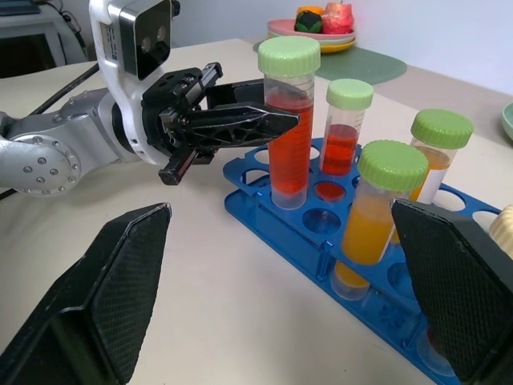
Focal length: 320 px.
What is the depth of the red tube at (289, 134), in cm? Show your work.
True size ≈ 11.8 cm
Edge pixels: (289, 37), (289, 208)
Apparent size = 208 − 37 = 171 px
Depth = focal length × true size ÷ apparent size = 320 × 11.8 ÷ 171 = 22.1 cm
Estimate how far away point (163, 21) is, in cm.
20.5
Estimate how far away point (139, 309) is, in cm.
7.4
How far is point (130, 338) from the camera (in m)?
0.070
